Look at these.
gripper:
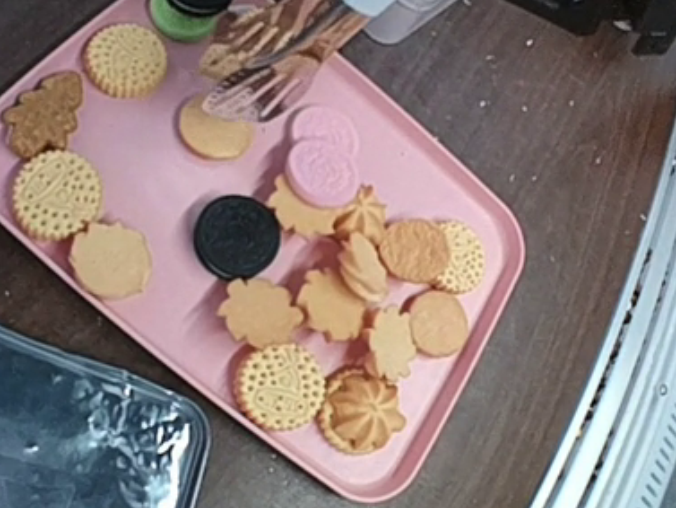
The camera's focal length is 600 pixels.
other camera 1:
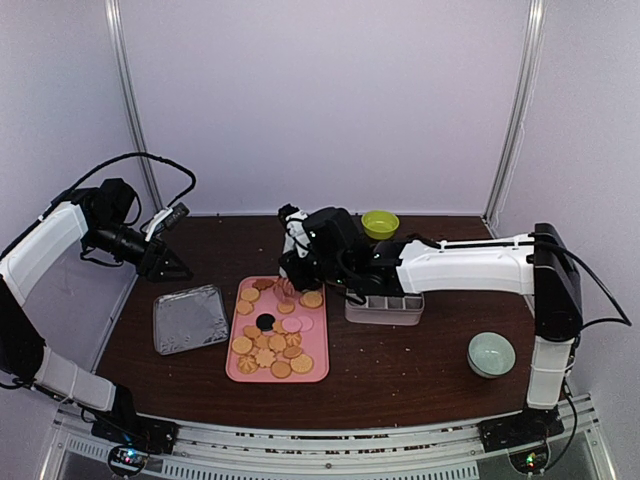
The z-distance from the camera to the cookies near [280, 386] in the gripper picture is 30.4 centimetres.
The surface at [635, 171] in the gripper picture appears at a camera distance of 50.7 centimetres.
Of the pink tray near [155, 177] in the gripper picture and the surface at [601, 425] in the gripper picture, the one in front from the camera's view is the pink tray near [155, 177] in the gripper picture.
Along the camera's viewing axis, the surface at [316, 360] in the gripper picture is 32.5 centimetres out.
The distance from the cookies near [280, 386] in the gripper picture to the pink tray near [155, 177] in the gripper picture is 13.1 centimetres.
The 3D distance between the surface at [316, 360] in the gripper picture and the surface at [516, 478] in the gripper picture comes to 16.2 centimetres.
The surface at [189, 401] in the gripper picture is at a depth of 29.1 centimetres.
